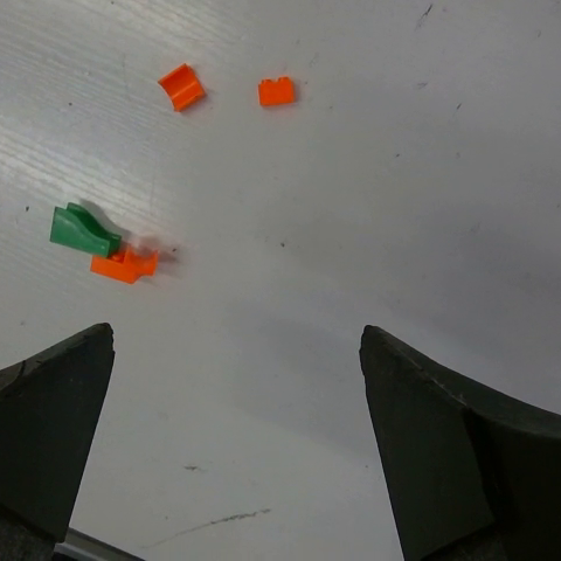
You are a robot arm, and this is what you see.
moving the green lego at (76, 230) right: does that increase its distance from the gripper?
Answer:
No.
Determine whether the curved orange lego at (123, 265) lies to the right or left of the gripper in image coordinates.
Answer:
Left.
